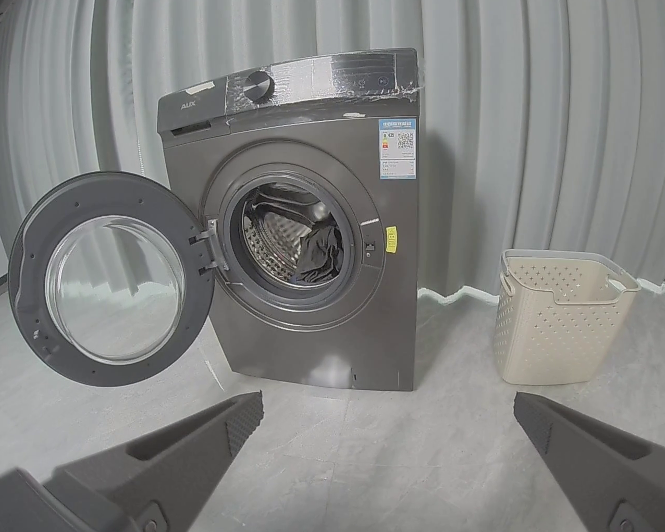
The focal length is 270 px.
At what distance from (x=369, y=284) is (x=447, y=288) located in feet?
2.26

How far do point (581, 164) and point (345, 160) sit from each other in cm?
102.3

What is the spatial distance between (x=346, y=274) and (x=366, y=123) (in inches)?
12.51

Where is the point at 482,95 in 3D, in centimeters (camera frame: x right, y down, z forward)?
(53.6, -64.5, 79.4)

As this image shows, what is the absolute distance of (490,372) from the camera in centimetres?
73.1

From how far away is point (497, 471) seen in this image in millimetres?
456

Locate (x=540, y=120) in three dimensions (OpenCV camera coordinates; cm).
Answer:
(76.4, -56.3, 75.0)

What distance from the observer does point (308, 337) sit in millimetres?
711

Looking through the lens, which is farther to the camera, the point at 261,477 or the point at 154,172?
the point at 154,172

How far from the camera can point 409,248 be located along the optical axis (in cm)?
53.2

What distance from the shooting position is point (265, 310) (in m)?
0.71

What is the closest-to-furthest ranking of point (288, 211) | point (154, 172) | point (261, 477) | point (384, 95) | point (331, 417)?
point (384, 95)
point (261, 477)
point (331, 417)
point (288, 211)
point (154, 172)

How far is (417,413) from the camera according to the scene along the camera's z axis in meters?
0.66

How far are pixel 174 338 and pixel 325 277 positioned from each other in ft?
1.34

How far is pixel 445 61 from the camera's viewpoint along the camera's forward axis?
76.0 cm

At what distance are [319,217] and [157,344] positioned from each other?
561mm

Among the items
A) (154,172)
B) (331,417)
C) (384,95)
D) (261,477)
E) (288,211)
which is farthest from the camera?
(154,172)

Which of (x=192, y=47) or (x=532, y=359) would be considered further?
(x=192, y=47)

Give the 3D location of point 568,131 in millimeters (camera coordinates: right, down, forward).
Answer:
(902, -539, 734)

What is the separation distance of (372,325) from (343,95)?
0.50 meters

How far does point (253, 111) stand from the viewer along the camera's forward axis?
1.606ft

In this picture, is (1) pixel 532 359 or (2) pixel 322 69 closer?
(2) pixel 322 69

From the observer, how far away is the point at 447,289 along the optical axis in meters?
1.13
